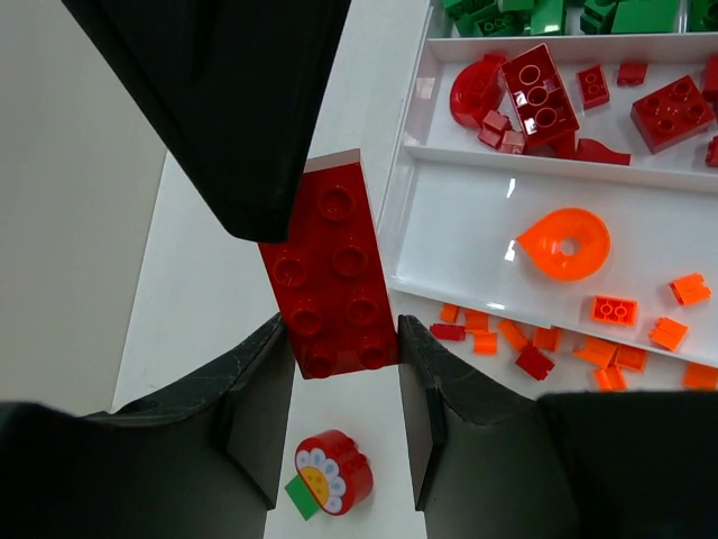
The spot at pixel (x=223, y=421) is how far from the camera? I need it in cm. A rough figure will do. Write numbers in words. Seven centimetres.
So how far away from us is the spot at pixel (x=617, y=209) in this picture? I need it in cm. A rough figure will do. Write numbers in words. Twenty-nine centimetres.
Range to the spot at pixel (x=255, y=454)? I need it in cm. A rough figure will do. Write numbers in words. Nine centimetres.
